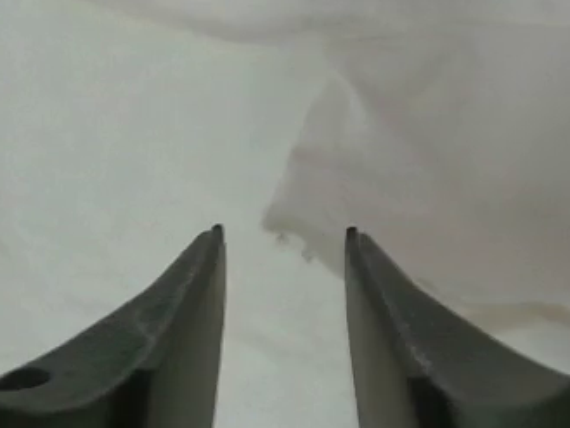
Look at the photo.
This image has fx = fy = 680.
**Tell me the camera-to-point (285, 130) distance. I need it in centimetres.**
24.6

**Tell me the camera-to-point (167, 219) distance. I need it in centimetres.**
26.4

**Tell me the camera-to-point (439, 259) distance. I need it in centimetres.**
24.1

